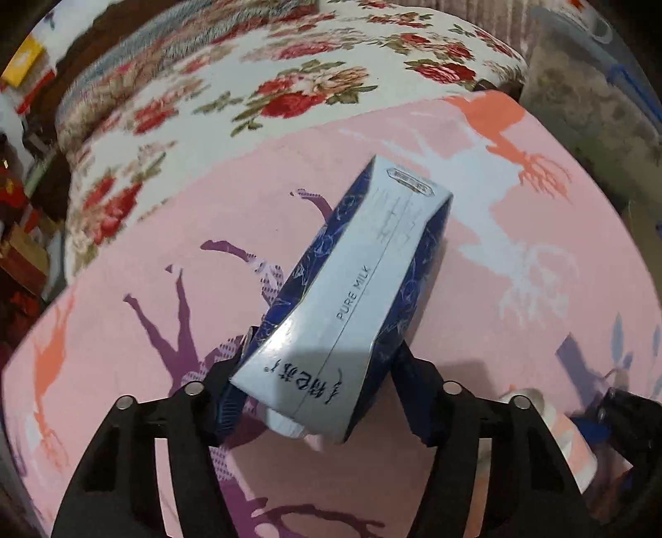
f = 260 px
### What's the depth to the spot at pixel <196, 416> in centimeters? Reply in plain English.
The estimated depth of the spot at pixel <196, 416> from the camera is 6.5 centimeters.

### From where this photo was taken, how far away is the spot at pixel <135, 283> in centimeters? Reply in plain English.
In this image, the depth of the spot at pixel <135, 283> is roughly 16.3 centimeters.

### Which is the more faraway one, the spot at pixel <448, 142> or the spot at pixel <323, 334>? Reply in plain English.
Between the spot at pixel <323, 334> and the spot at pixel <448, 142>, the one that lies farther from the camera is the spot at pixel <448, 142>.

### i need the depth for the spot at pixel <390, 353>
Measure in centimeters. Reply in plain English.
In camera coordinates, the spot at pixel <390, 353> has a depth of 9.1 centimeters.

